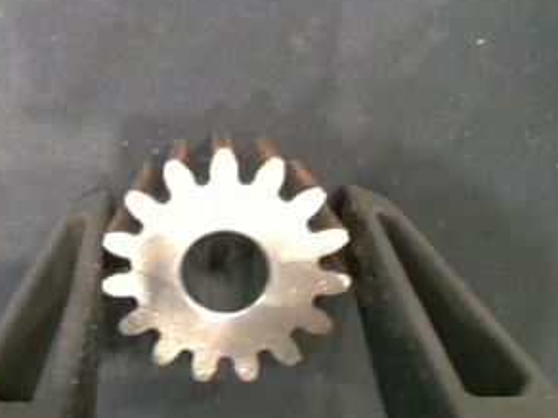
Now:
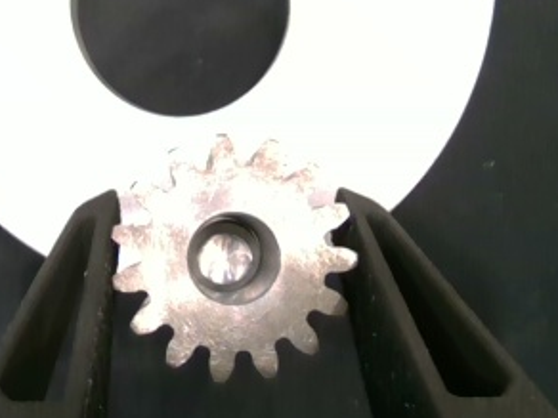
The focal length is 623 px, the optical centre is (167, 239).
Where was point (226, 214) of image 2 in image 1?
moved
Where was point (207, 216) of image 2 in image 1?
moved
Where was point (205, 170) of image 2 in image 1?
moved
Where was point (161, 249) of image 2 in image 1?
moved
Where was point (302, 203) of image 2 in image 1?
moved
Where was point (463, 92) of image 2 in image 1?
out of view
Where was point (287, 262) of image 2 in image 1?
moved
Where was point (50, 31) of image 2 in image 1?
out of view
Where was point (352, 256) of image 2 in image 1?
on the gripper
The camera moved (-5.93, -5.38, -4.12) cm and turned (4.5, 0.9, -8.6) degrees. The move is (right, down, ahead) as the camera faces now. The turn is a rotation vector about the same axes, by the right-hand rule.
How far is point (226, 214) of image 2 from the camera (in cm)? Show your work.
In image 1: it moved, so can't triangulate
Estimated depth ≈ 10.7 cm
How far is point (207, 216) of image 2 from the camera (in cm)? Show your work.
In image 1: it moved, so can't triangulate
Estimated depth ≈ 10.7 cm
